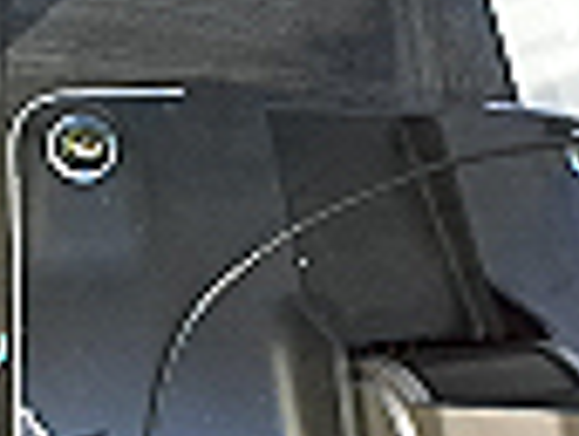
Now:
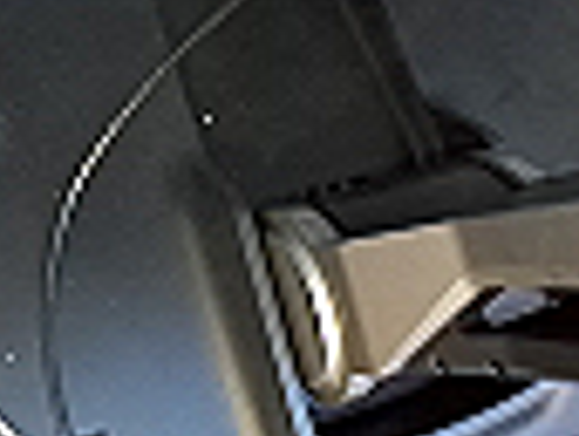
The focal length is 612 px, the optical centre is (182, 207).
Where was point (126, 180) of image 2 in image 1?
[237, 308]
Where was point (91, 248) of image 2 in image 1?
[200, 366]
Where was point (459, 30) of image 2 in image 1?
[522, 226]
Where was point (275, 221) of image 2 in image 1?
[368, 369]
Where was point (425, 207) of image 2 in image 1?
[505, 385]
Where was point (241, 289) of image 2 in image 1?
[327, 426]
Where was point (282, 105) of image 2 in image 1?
[365, 263]
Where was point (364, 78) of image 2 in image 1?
[435, 251]
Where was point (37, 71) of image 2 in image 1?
[175, 197]
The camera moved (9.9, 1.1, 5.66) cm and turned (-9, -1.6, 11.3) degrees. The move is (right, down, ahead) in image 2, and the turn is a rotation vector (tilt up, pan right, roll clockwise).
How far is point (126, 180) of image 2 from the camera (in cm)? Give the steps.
Match in image 1: (237, 308)
Lens distortion: small
Corrected for the turn = (237, 308) rotated by (9, 1.6, -11.3) degrees = (263, 197)
Parallax in x = 263 - 126 = 137 px
Pixels from centre = 263 - 182 = 81 px
Depth = (focal length * move right - pixels from centre * move ahead) / parallax = (612 * 9.9 - 81 * 5.66) / 137 = (6058.8 - 458.46) / 137 = 5600.34 / 137 = 40.9 cm
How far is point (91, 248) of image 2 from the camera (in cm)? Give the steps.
Match in image 1: (200, 366)
Lens distortion: small
Corrected for the turn = (200, 366) rotated by (9, 1.6, -11.3) degrees = (237, 259)
Parallax in x = 237 - 91 = 146 px
Pixels from centre = 237 - 182 = 55 px
Depth = (focal length * move right - pixels from centre * move ahead) / parallax = (612 * 9.9 - 55 * 5.66) / 146 = (6058.8 - 311.3) / 146 = 5747.5 / 146 = 39.4 cm
